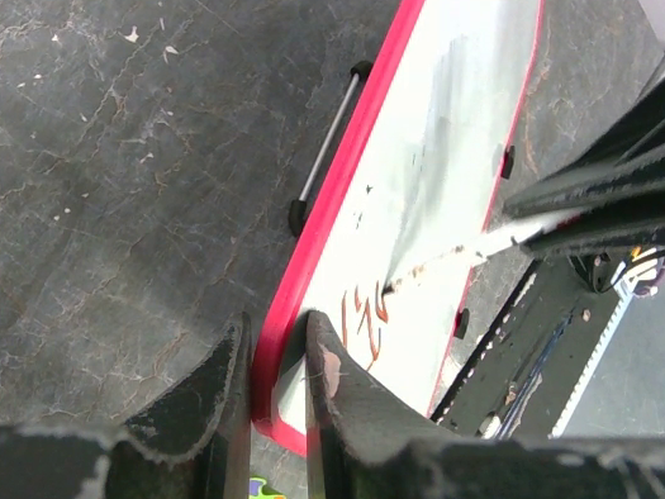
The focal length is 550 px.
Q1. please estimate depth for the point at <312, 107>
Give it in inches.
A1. Depth: 15.9 in.

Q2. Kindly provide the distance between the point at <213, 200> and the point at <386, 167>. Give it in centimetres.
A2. Best guess: 20.2 cm.

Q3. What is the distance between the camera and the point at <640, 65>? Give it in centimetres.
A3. I'd say 70.2 cm.

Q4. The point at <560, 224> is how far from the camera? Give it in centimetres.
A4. 19.3 cm.

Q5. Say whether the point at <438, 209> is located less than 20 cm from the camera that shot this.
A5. No

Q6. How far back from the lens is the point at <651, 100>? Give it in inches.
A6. Around 7.7 in.

